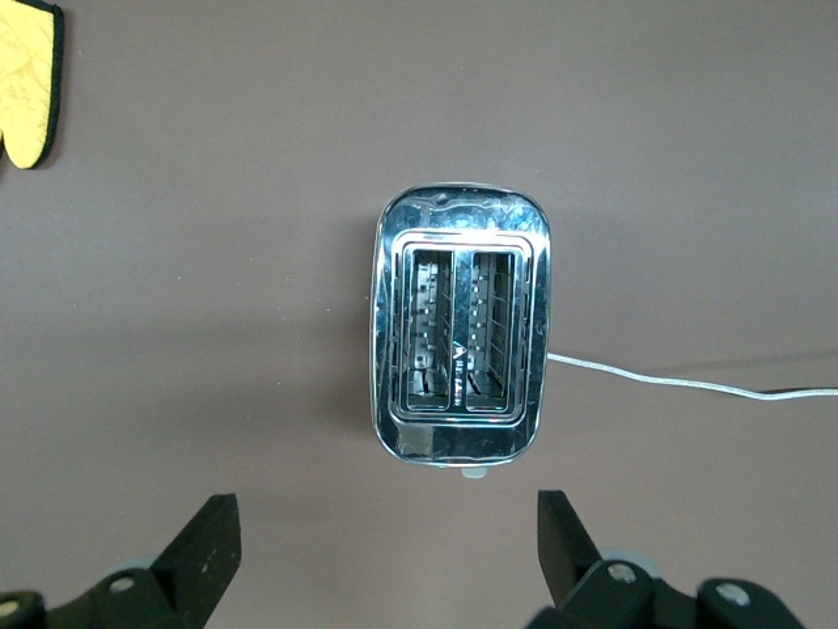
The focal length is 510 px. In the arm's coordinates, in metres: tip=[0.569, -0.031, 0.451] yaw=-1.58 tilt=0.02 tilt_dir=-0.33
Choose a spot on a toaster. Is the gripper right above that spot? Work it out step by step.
Toaster: pixel (458, 328)
Going straight down, the gripper lands at: (404, 354)
Offset right in the picture: about 0.048 m
Offset up in the picture: about 0.022 m
Picture right, in the arm's axes = (cos(yaw), sin(yaw)) = (cos(-1.58), sin(-1.58)) = (-0.009, -1.000)
Picture up, in the arm's axes = (-sin(yaw), cos(yaw)) = (1.000, -0.009)
Move = offset right * picture right + offset up * picture up = 0.048 * (-0.009, -1.000) + 0.022 * (1.000, -0.009) = (0.022, -0.048) m
Target = tip + move = (0.569, -0.031) + (0.022, -0.048) = (0.591, -0.079) m
Length of the move = sqrt(0.022^2 + (-0.048)^2) = 0.053 m
Lined up (within 0.02 m)? 0.053 >= 0.02, so no
